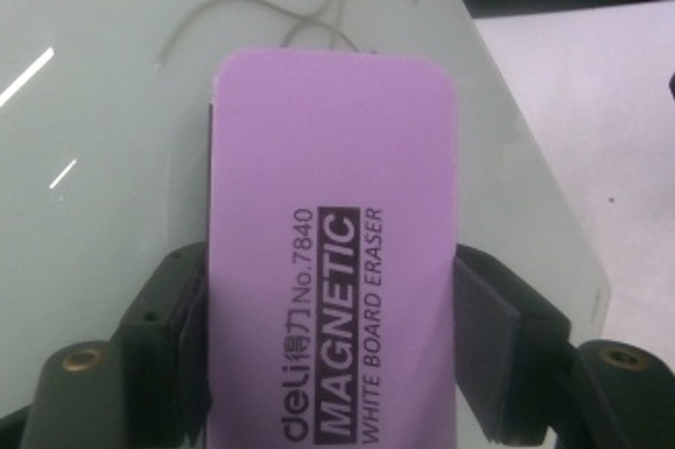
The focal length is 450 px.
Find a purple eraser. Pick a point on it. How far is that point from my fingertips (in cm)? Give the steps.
Where the fingertips would meet: at (320, 278), depth ≈ 11.4 cm
Purple eraser: at (332, 224), depth ≈ 8.0 cm
Ahead = object depth - fingertip depth = 8.0 - 11.4 = -3.4 cm
Right of the fingertips ≈ -0.1 cm
Down from the fingertips ≈ -1.2 cm
Straight-line distance = √(ahead² + right² + down²) = √((-3.4)² + (-0.1)² + (-1.2)²) = 3.6 cm
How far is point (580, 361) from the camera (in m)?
0.06
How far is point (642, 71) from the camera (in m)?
0.36
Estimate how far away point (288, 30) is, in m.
0.13
